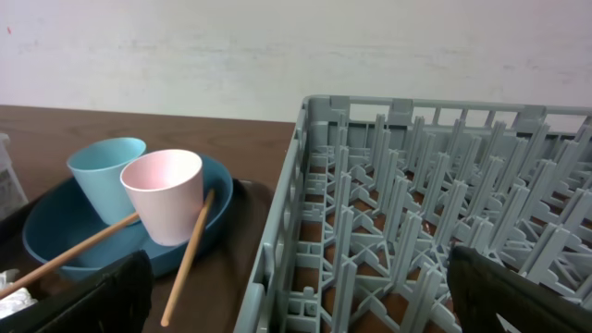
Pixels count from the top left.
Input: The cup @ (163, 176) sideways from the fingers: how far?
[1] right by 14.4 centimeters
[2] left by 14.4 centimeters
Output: [2]
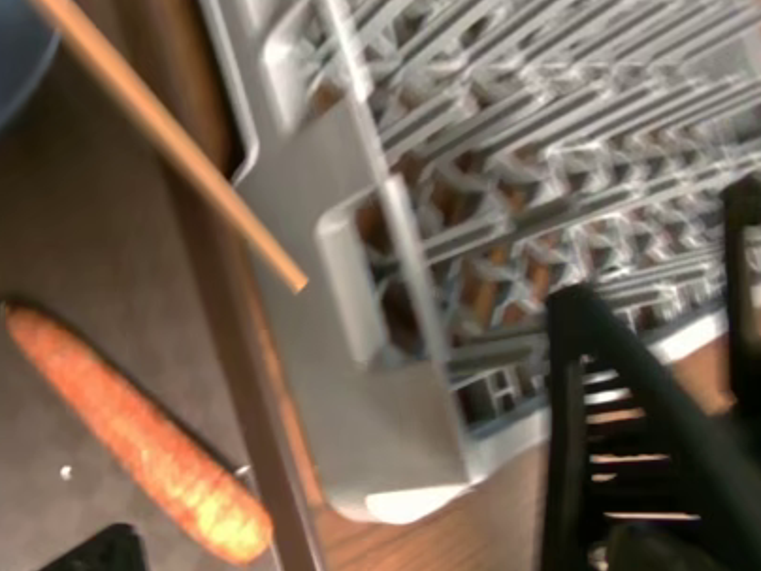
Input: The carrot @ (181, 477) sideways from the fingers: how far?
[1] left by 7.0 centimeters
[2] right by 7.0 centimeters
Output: [1]
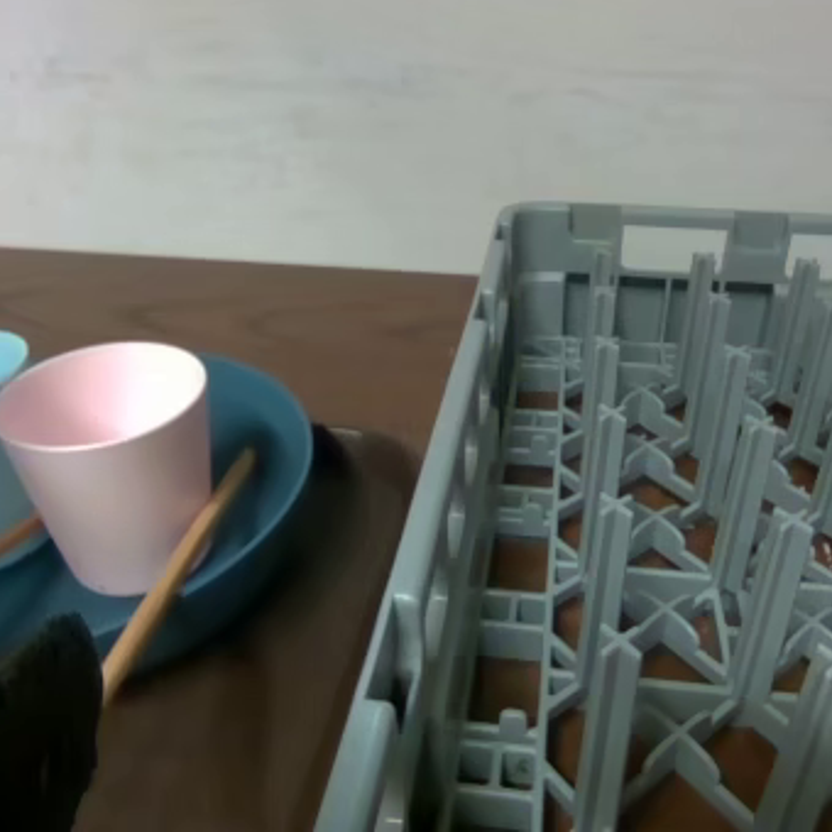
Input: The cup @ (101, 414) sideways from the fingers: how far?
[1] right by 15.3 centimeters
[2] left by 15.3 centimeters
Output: [2]
